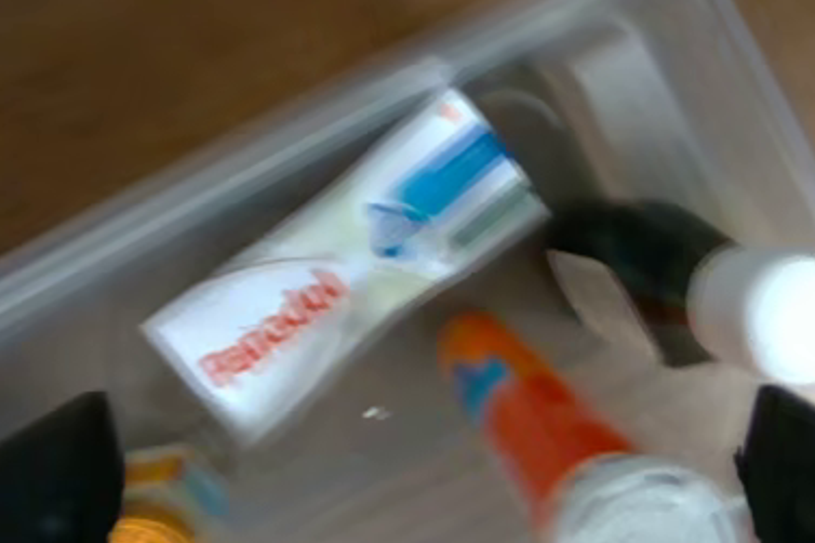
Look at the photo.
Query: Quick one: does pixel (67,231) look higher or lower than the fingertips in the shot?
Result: Higher.
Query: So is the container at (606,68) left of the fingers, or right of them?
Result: Right.
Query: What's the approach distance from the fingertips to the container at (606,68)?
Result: 14.2 centimeters.
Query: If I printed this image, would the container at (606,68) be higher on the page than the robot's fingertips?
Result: Yes.
